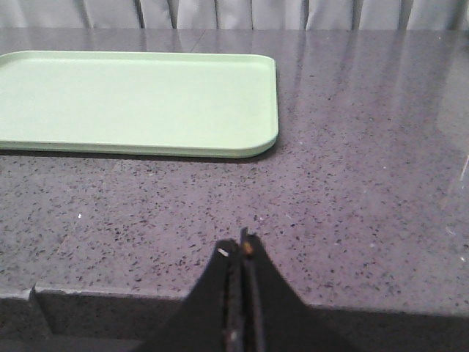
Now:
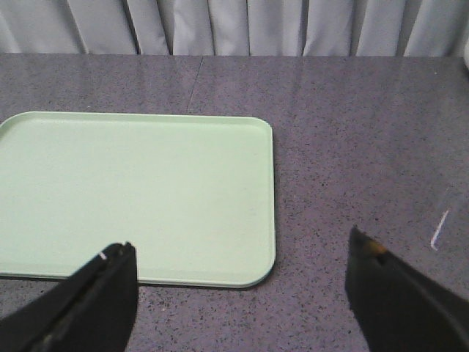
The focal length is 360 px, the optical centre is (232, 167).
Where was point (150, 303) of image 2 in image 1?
[136, 171]
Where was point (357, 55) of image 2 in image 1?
[360, 29]
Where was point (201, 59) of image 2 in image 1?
[204, 31]
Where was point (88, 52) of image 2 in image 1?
[93, 26]
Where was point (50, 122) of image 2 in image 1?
[48, 61]
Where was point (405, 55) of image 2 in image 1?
[408, 29]
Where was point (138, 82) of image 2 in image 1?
[140, 43]
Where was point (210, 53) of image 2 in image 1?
[213, 28]
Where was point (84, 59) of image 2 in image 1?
[88, 31]
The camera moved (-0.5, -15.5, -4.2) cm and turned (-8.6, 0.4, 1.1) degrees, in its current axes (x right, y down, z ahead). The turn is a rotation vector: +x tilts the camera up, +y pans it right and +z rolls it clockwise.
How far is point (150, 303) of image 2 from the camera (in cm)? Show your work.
Match in image 1: (136, 171)
Lens distortion: small
With the camera's turn undone = (136, 171) rotated by (8.6, -0.4, -1.1) degrees = (132, 118)
Parallax in y = 118 − 303 = -185 px
Pixels from centre = 118 − 167 = -49 px
Depth = (focal length × move down − pixels from centre × move ahead) ÷ parallax = (360 × (-15.5) − (-49) × (-4.2)) ÷ (-185) = (-5580 − 205.8) ÷ (-185) = -5785.8 ÷ (-185) = 31.3 cm
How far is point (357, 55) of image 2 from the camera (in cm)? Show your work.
Match in image 1: (360, 29)
Lens distortion: small
With the camera's turn undone = (360, 29) rotated by (8.6, -0.4, -1.1) degrees = (363, -40)
Parallax in y = -40 − 55 = -95 px
Pixels from centre = -40 − 167 = -207 px
Depth = (focal length × move down − pixels from centre × move ahead) ÷ parallax = (360 × (-15.5) − (-207) × (-4.2)) ÷ (-95) = (-5580 − 869.4) ÷ (-95) = -6449.4 ÷ (-95) = 67.9 cm
